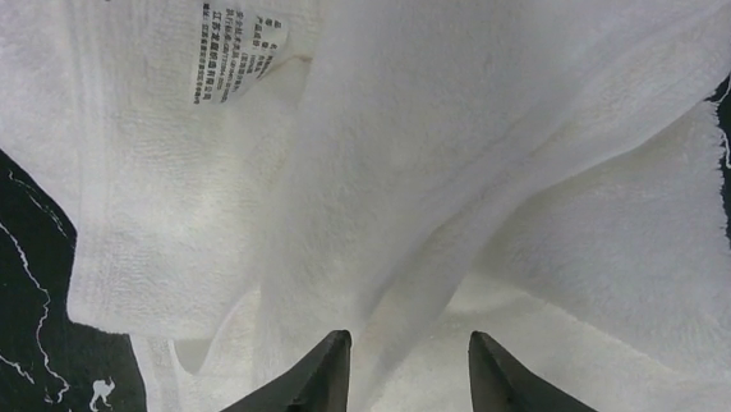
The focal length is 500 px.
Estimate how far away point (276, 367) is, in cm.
18.0
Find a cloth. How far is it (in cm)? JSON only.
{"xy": [461, 152], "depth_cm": 14.4}
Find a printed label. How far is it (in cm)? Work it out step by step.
Pixel: (243, 40)
Edge pixels: (236, 98), (245, 10)
Apparent size = sqrt((245 - 236)^2 + (98 - 10)^2) = 88 px
Actual size ≈ 2.5 cm
Depth = focal length * actual size / apparent size = 500 * 2.5 / 88 = 14.2 cm
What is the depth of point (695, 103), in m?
0.14
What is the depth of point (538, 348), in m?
0.17
